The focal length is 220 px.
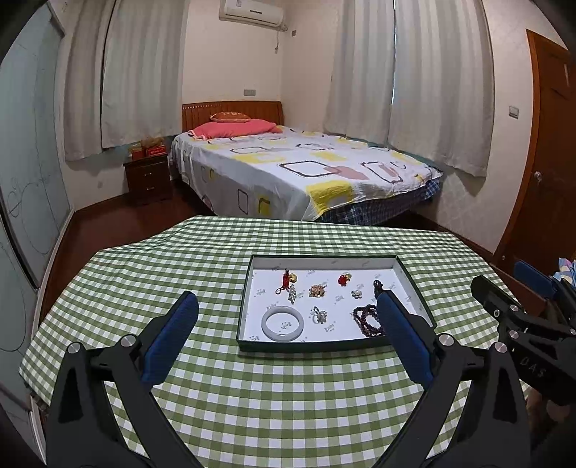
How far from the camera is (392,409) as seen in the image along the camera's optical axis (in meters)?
0.212

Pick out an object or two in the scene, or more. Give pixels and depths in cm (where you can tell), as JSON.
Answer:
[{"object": "small red-and-gold charm", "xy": [343, 279], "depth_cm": 44.3}, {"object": "green-and-white checked cloth", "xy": [223, 389], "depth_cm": 24.5}, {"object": "red-tasselled gold charm", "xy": [287, 281], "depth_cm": 44.3}, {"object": "pale bangle", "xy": [283, 323]}]

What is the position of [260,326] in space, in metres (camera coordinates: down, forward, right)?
(0.153, 0.348, -0.046)

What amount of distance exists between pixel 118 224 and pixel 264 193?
1553mm

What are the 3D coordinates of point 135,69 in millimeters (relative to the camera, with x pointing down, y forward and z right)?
(-1627, 1357, -1515)

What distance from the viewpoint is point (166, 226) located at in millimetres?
1569

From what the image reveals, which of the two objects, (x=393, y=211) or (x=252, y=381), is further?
(x=393, y=211)

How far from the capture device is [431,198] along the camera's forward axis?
1617 millimetres

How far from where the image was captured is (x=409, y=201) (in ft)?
4.065

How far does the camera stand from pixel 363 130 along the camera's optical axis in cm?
185.7

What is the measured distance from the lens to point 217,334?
32.8 cm

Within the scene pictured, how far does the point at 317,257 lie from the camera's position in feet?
1.538

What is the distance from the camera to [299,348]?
0.973ft

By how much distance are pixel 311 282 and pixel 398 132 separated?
1779 mm

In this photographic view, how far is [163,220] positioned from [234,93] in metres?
1.795

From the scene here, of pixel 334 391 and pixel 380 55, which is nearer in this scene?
pixel 334 391

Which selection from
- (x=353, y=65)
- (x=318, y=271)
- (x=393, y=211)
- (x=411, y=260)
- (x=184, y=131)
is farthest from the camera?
(x=184, y=131)

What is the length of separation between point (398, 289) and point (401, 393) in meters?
0.232
